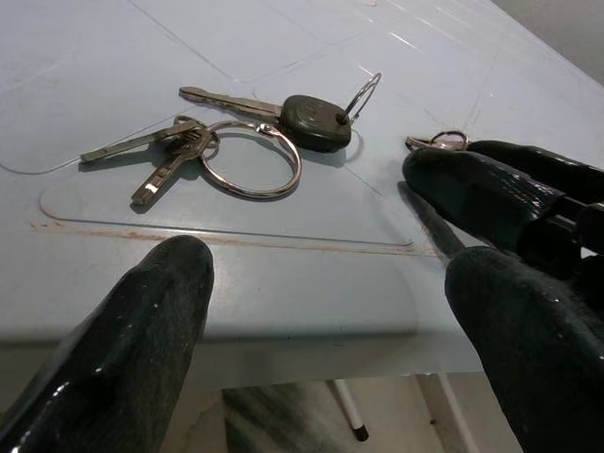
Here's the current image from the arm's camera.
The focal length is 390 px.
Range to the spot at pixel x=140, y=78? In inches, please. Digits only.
6.6
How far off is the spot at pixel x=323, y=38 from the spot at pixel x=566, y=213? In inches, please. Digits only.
8.8
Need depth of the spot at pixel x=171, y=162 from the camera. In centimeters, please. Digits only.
13.3
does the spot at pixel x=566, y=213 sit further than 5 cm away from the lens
yep
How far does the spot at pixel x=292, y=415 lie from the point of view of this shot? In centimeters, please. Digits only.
82.9
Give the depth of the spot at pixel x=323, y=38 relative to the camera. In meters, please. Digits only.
0.287
